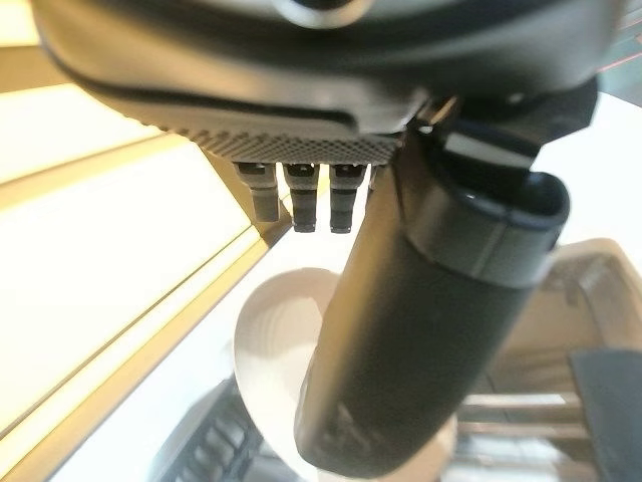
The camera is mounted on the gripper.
[INFO] viewer distance to pixel (417, 200): 0.056 metres.
[INFO] pixel (417, 200) to pixel (247, 143) dist: 0.045 metres.
[INFO] true distance pixel (277, 119) to pixel (512, 117): 0.043 metres.
